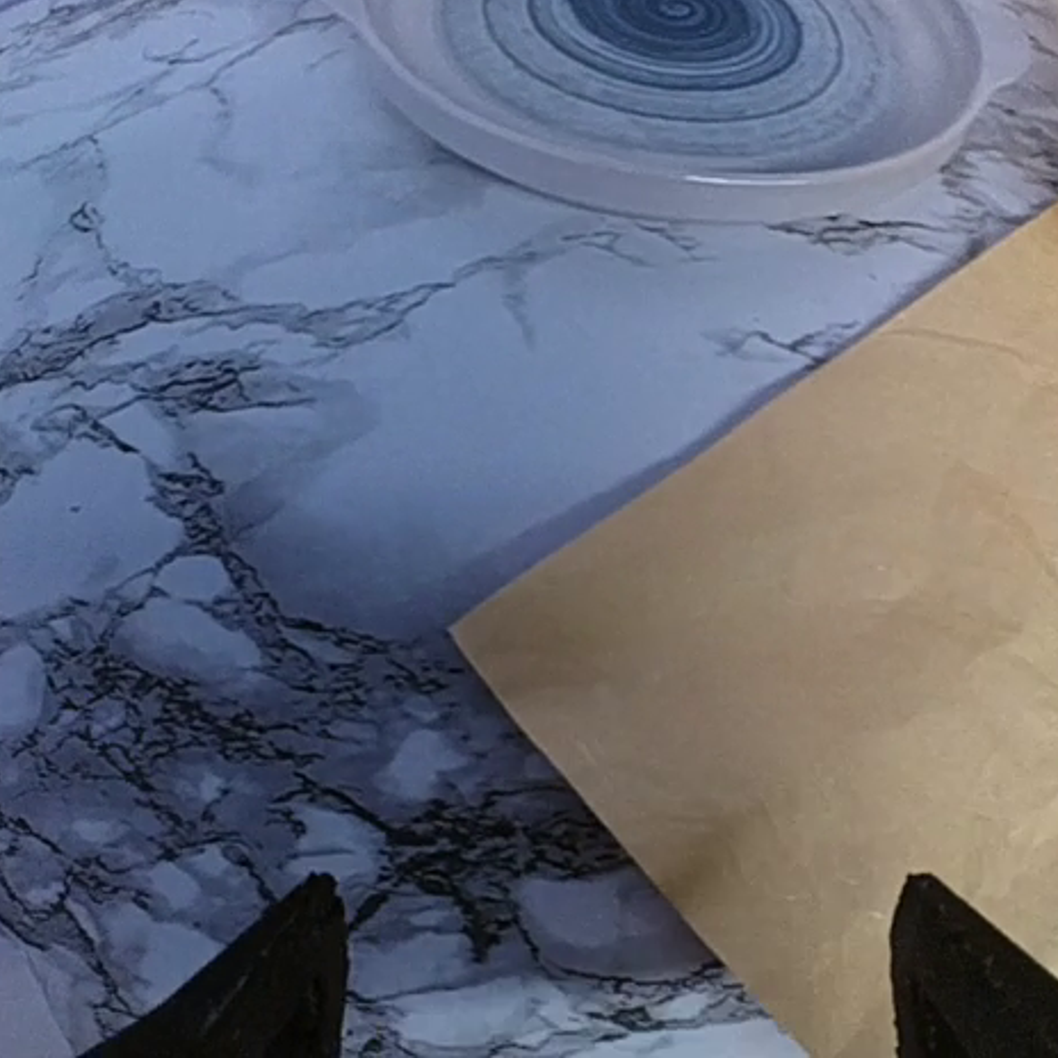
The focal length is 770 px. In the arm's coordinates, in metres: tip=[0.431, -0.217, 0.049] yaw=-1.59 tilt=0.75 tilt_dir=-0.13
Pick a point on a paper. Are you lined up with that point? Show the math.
Paper: pixel (972, 623)
Spot straight below the gripper: (594, 883)
Offset right in the picture ≈ 0.081 m
Offset up in the picture ≈ 0.048 m
Picture right, in the arm's axes = (cos(yaw), sin(yaw)) = (cos(-1.59), sin(-1.59)) = (-0.019, -1.000)
Picture up, in the arm's axes = (-sin(yaw), cos(yaw)) = (1.000, -0.019)
Move = offset right × picture right + offset up × picture up = 0.081 × (-0.019, -1.000) + 0.048 × (1.000, -0.019) = (0.046, -0.082) m
New position = tip + move = (0.431, -0.217) + (0.046, -0.082) = (0.477, -0.299) m
Length of the move = √(0.046² + (-0.082)²) = 0.094 m
Lined up (within 0.02 m)? 0.094 ≥ 0.02, so no
